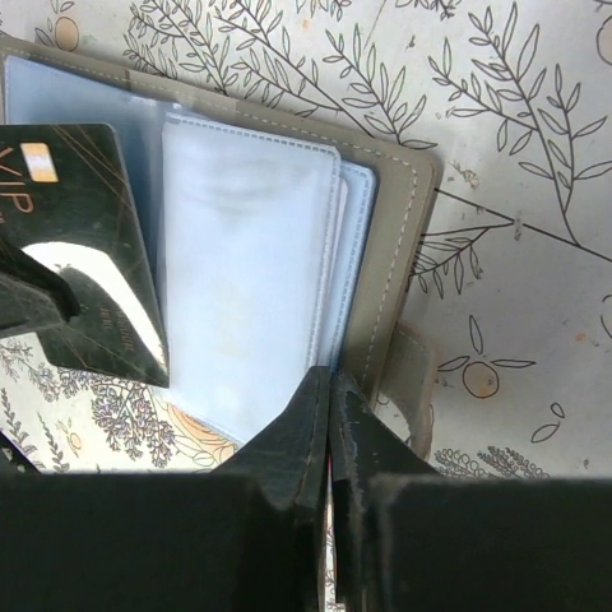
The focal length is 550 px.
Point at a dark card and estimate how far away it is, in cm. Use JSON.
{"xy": [45, 168], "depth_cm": 15.5}
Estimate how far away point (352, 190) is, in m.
0.131
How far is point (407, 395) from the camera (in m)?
0.142
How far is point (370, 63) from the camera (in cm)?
12.9
